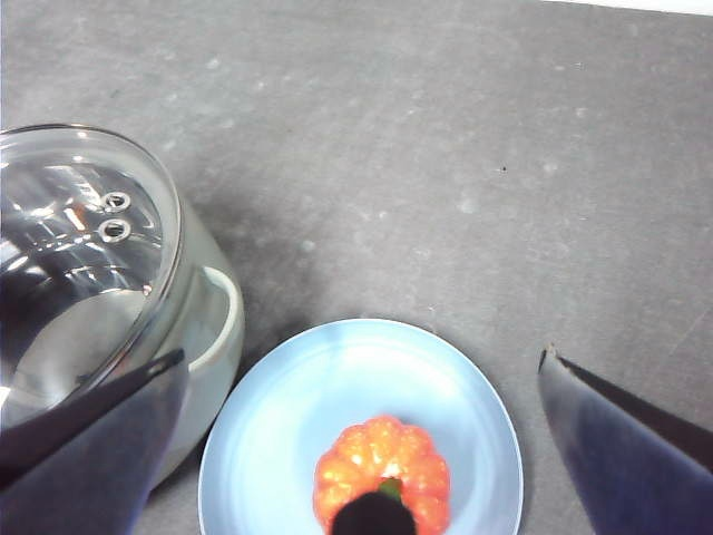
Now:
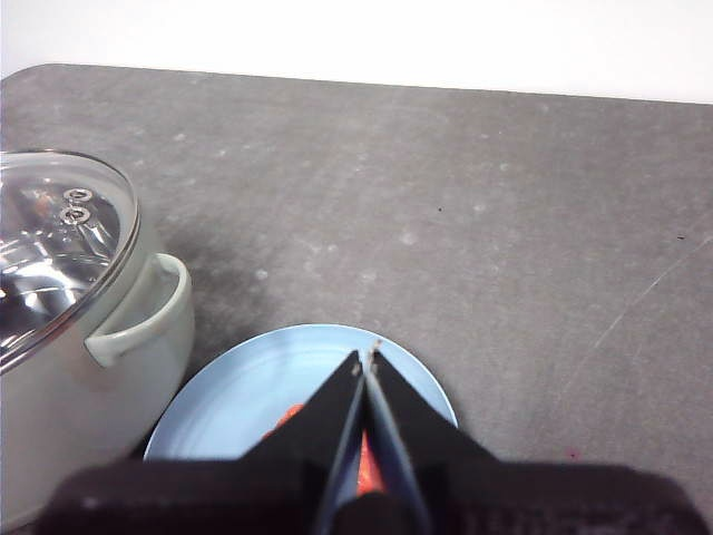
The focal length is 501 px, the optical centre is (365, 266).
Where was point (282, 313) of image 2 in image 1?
[332, 294]
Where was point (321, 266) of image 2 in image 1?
[372, 238]
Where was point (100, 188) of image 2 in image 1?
[139, 175]
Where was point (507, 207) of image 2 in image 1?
[582, 169]
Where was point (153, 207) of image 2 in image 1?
[191, 156]
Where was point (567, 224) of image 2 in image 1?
[651, 194]
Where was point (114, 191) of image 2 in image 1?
[152, 179]
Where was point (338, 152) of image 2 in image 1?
[389, 87]
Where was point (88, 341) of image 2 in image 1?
hidden
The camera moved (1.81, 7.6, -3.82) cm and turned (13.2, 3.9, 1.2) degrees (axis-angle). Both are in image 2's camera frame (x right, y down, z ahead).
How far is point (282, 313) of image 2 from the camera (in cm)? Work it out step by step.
Same point in image 1: (332, 294)
Lens distortion: small
Corrected for the turn = (332, 294) rotated by (-13.2, -3.9, -1.2) degrees = (297, 415)
Shift in y = 415 - 313 = 102 px
Pixels from centre = 415 - 266 = 149 px
Depth = (focal length * move down - pixels from centre * move ahead) / shift = (501 * 7.6 - 149 * (-3.82)) / 102 = (3807.6 - (-569.18)) / 102 = 4376.78 / 102 = 42.9 cm
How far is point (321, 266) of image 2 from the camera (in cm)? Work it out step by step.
Same point in image 1: (372, 238)
Lens distortion: small
Corrected for the turn = (372, 238) rotated by (-13.2, -3.9, -1.2) degrees = (338, 355)
Shift in y = 355 - 266 = 89 px
Pixels from centre = 355 - 266 = 89 px
Depth = (focal length * move down - pixels from centre * move ahead) / shift = (501 * 7.6 - 89 * (-3.82)) / 89 = (3807.6 - (-339.98)) / 89 = 4147.58 / 89 = 46.6 cm
